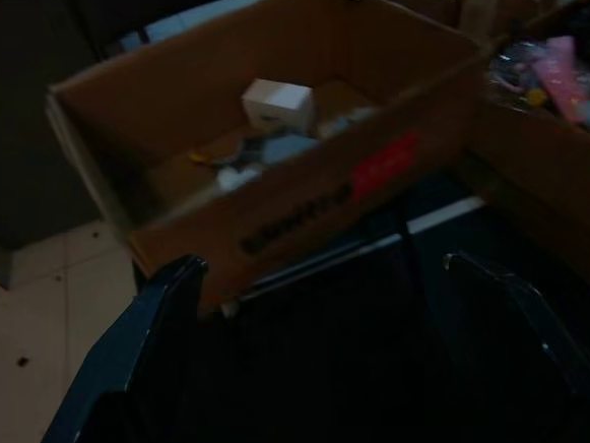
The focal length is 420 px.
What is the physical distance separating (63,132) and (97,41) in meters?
0.185

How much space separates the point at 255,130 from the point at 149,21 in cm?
20.6

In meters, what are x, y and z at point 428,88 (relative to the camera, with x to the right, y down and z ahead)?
(0.119, -0.119, 0.368)

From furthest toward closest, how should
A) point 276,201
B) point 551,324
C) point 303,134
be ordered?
point 303,134 > point 276,201 > point 551,324

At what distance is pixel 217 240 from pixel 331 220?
0.128 m

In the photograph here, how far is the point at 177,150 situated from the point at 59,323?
608mm

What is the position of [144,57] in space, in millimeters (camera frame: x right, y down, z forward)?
(-185, -202, 506)

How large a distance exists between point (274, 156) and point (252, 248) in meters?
0.188

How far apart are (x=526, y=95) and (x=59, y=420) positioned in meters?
0.776

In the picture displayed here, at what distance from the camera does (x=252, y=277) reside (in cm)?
41.2

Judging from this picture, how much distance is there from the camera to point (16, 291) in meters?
1.021

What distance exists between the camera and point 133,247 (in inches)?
11.95

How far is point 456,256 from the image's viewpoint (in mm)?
112

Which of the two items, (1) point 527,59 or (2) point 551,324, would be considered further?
(1) point 527,59

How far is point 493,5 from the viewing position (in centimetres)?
91.7

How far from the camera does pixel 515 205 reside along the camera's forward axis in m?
0.845

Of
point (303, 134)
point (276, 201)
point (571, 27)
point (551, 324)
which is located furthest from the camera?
point (571, 27)

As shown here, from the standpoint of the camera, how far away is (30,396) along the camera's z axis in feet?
2.790

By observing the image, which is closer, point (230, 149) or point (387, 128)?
point (387, 128)

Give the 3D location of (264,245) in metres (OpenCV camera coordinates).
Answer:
(-0.028, 0.022, 0.387)

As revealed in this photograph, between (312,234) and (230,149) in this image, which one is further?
(230,149)

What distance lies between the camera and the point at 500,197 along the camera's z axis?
0.871 metres

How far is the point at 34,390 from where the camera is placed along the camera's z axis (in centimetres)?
85.7
